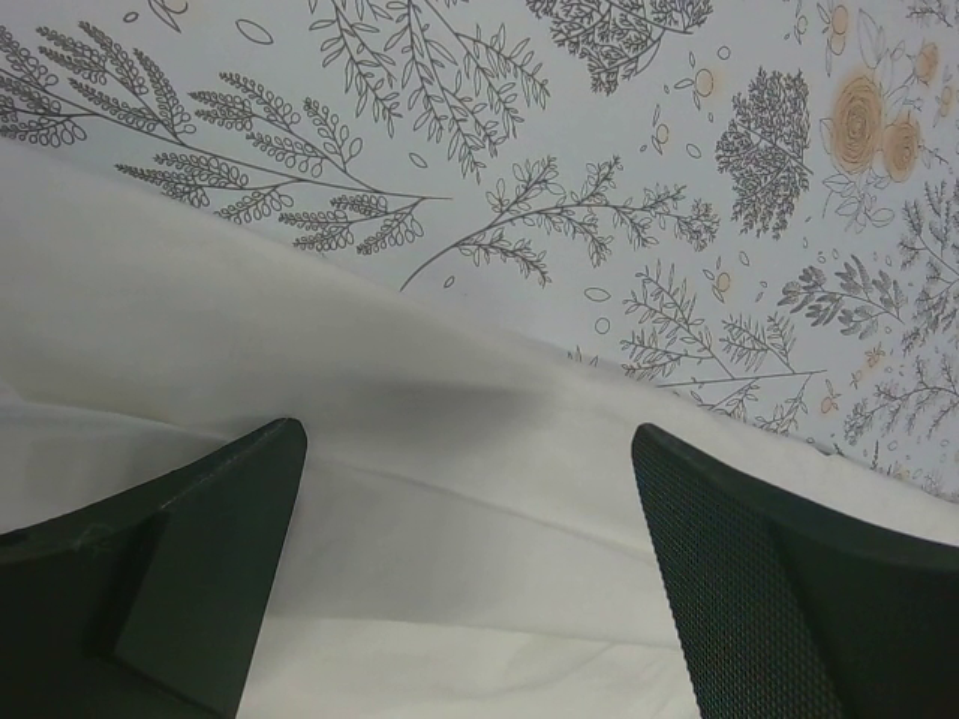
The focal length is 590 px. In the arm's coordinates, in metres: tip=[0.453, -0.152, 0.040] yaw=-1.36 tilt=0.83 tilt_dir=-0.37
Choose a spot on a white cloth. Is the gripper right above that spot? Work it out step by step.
White cloth: at (468, 575)
Going straight down, the gripper lands at: (420, 412)
Gap right in the image ≈ 0.016 m
Gap up in the image ≈ -0.056 m
Image right, in the arm's axes = (cos(yaw), sin(yaw)) = (cos(-1.36), sin(-1.36)) = (0.209, -0.978)
Image up, in the arm's axes = (-sin(yaw), cos(yaw)) = (0.978, 0.209)
Move = gap right × image right + gap up × image up = 0.016 × (0.209, -0.978) + (-0.056) × (0.978, 0.209) = (-0.051, -0.027) m
Goal = tip + move = (0.453, -0.152) + (-0.051, -0.027) = (0.402, -0.179) m
Distance to move = √((-0.051)² + (-0.027)²) = 0.058 m
Lined up (within 0.02 m)? 0.058 ≥ 0.02, so no
